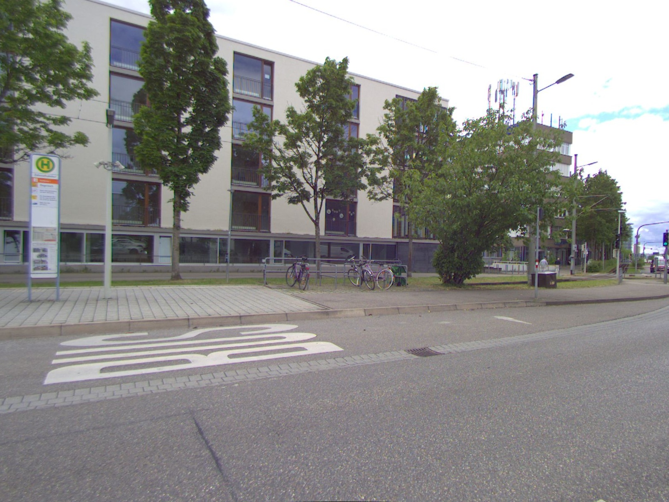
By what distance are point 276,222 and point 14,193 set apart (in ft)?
43.9

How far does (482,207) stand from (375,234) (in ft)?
42.0

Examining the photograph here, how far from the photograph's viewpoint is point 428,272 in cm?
2529

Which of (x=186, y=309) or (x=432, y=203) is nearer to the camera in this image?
(x=186, y=309)

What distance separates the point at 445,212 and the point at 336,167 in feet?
27.9

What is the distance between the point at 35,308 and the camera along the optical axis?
7.98 meters

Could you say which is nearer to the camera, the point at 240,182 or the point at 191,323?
the point at 191,323

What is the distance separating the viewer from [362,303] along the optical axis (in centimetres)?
1013

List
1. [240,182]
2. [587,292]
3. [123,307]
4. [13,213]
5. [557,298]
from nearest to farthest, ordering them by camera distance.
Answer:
[123,307], [557,298], [587,292], [13,213], [240,182]

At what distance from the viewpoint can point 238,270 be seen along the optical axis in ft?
75.5

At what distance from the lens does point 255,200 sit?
2903 centimetres

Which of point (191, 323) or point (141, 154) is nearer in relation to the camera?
point (191, 323)

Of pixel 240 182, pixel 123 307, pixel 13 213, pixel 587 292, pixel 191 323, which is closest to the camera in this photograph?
pixel 191 323

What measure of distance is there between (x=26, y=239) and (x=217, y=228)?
48.4 feet

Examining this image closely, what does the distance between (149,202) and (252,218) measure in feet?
21.6

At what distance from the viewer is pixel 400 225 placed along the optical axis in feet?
104

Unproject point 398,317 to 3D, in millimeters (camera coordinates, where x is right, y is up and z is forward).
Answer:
(1475, -1466, 9377)

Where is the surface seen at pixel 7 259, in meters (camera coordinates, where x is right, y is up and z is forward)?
(-14.98, -0.35, 19.37)

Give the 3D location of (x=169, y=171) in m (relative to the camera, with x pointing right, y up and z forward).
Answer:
(-6.66, 3.11, 16.95)

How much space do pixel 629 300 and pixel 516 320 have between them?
7.93 meters

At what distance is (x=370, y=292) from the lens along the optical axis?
12434 mm

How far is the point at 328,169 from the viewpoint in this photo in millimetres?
22219

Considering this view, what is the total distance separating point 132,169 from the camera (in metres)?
22.9
